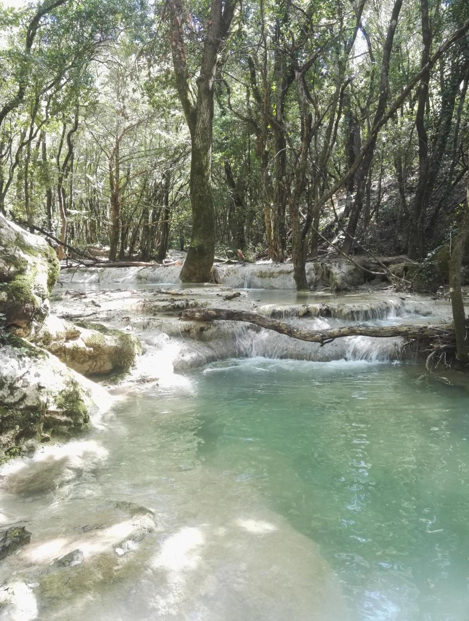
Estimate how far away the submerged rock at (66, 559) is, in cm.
221.1
